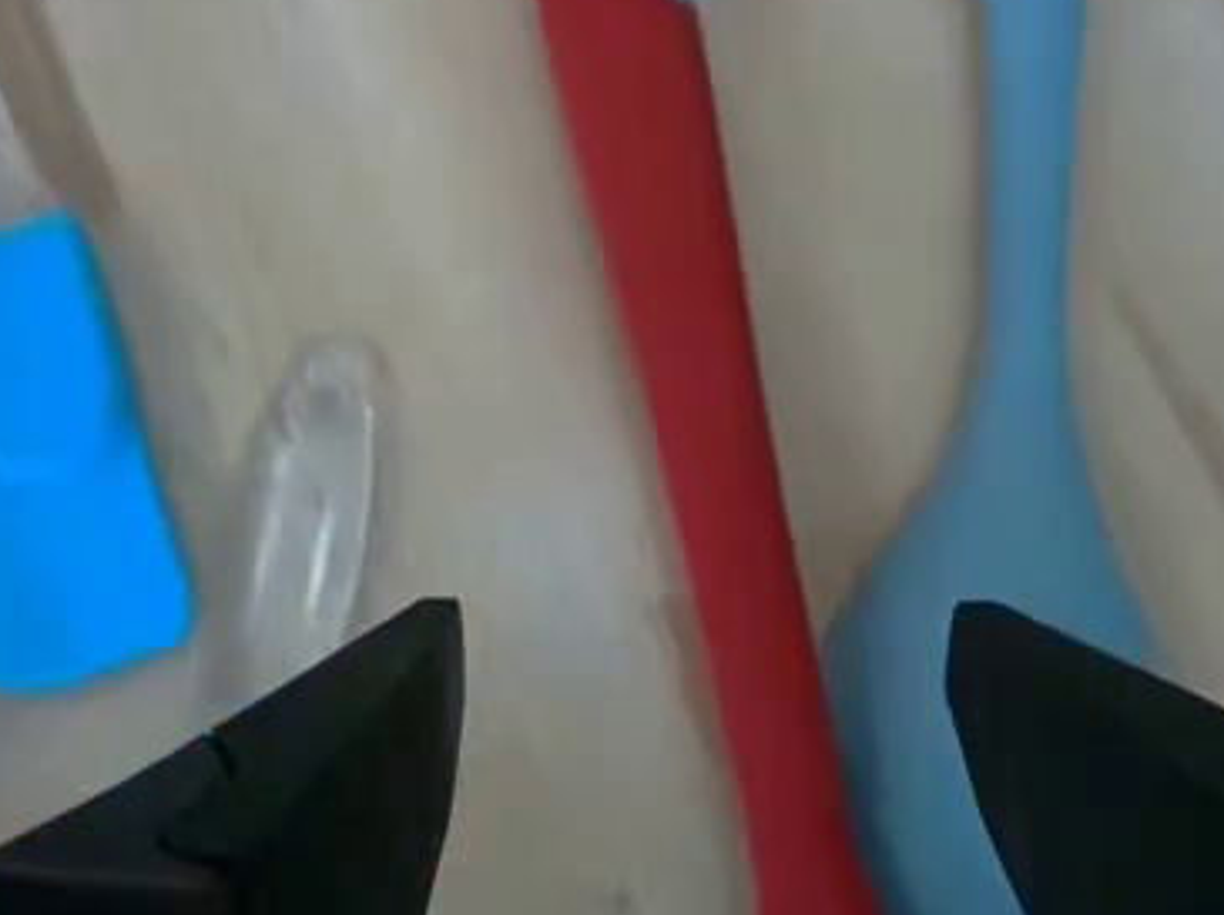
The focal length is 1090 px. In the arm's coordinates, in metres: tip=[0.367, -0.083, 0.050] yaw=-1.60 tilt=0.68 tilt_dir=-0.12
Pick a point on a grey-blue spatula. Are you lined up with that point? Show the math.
Grey-blue spatula: at (990, 517)
Going straight down, the gripper lands at: (668, 690)
Offset right in the image ≈ 0.046 m
Offset up in the image ≈ 0.024 m
Image right, in the arm's axes = (cos(yaw), sin(yaw)) = (cos(-1.60), sin(-1.60)) = (-0.029, -1.000)
Image up, in the arm's axes = (-sin(yaw), cos(yaw)) = (1.000, -0.029)
Move = offset right * image right + offset up * image up = 0.046 * (-0.029, -1.000) + 0.024 * (1.000, -0.029) = (0.023, -0.047) m
Goal = tip + move = (0.367, -0.083) + (0.023, -0.047) = (0.390, -0.130) m
Length of the move = sqrt(0.023^2 + (-0.047)^2) = 0.052 m
Lined up (within 0.02 m)? 0.052 >= 0.02, so no
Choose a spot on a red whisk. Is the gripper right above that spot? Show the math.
Red whisk: at (672, 413)
Going straight down, the gripper lands at: (668, 690)
Offset right in the image ≈ 0.000 m
Offset up in the image ≈ 0.036 m
Image right, in the arm's axes = (cos(yaw), sin(yaw)) = (cos(-1.60), sin(-1.60)) = (-0.029, -1.000)
Image up, in the arm's axes = (-sin(yaw), cos(yaw)) = (1.000, -0.029)
Move = offset right * image right + offset up * image up = 0.000 * (-0.029, -1.000) + 0.036 * (1.000, -0.029) = (0.036, -0.001) m
Goal = tip + move = (0.367, -0.083) + (0.036, -0.001) = (0.403, -0.084) m
Length of the move = sqrt(0.036^2 + (-0.001)^2) = 0.036 m
Lined up (within 0.02 m)? 0.036 >= 0.02, so no
